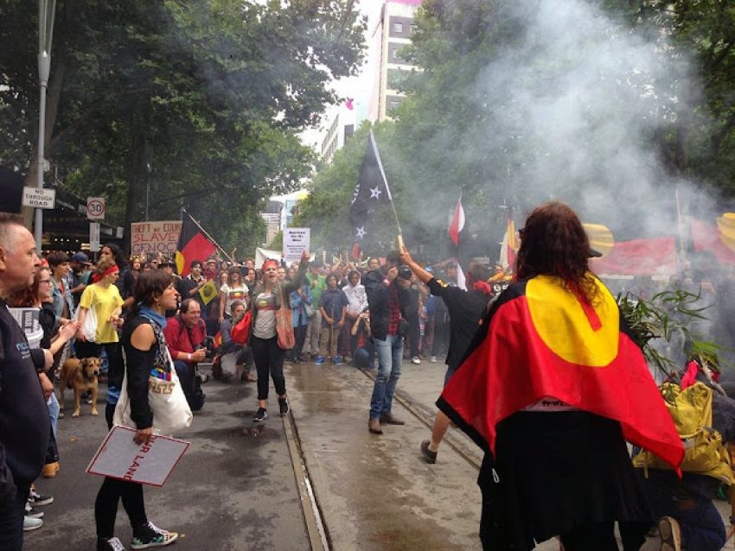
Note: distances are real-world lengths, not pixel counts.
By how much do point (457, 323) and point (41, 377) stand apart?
3.12 metres

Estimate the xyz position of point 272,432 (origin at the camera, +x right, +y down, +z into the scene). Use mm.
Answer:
(-984, 1630, 6379)

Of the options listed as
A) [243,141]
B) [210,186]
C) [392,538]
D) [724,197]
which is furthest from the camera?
[210,186]

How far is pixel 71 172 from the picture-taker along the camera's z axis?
24.7 metres

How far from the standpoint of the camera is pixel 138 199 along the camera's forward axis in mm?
22062

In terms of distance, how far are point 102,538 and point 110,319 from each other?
3.73m

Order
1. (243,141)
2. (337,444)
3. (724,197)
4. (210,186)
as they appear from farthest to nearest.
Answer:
(210,186) > (243,141) > (724,197) > (337,444)

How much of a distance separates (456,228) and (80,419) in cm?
510

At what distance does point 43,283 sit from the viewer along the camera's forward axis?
3936 mm

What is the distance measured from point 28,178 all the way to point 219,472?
10456 mm

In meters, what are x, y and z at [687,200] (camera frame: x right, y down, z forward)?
(5.98, -1.40, 11.50)

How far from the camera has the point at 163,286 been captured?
360cm

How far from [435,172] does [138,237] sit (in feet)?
29.6

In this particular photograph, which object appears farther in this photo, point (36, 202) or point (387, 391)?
point (36, 202)

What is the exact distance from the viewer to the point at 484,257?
2134 cm

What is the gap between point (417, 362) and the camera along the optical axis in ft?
38.7

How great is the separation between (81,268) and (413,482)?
7393 millimetres

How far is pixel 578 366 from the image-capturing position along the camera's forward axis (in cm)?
214

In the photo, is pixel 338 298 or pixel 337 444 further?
pixel 338 298

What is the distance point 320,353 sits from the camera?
1210cm

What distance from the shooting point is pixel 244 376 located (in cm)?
939

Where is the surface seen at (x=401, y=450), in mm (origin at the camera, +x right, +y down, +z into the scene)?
(323, 1658, 5816)

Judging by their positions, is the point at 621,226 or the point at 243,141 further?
the point at 243,141
